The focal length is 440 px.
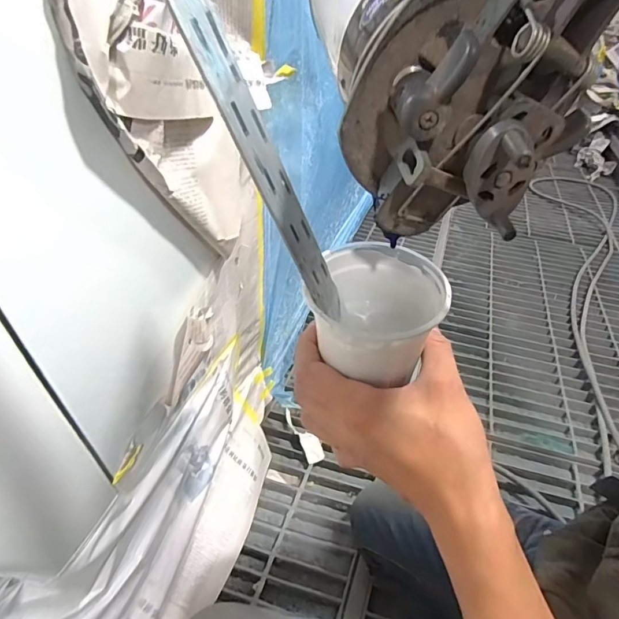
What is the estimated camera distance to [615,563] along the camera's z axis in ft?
0.779

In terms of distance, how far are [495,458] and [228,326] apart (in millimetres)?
656

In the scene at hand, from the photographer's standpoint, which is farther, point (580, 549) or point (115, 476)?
point (115, 476)

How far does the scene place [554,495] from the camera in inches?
32.51

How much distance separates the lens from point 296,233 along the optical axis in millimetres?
235

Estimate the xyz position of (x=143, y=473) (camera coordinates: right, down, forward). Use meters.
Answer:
(-0.180, 0.184, 0.519)

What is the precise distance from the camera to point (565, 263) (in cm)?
152.4

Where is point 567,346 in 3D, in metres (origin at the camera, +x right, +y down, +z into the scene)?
(0.753, 0.107, 1.169)

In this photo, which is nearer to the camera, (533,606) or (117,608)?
(533,606)

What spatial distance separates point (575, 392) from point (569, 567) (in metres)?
0.827

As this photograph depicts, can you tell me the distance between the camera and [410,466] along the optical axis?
0.232 metres

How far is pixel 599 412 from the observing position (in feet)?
3.205

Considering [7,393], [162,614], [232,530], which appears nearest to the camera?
[7,393]

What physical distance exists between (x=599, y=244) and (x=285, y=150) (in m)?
1.610

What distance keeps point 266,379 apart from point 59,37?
593 mm

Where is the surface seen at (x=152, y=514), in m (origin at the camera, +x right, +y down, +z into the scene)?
(-0.185, 0.252, 0.569)

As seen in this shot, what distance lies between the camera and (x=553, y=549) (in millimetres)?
365

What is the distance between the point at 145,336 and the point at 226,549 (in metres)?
0.392

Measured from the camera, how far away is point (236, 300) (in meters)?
0.616

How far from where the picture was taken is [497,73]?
0.171 meters

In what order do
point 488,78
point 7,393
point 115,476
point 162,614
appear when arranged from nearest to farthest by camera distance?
1. point 488,78
2. point 7,393
3. point 115,476
4. point 162,614

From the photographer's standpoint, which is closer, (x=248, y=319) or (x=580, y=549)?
(x=580, y=549)

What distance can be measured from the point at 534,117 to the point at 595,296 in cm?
150.6
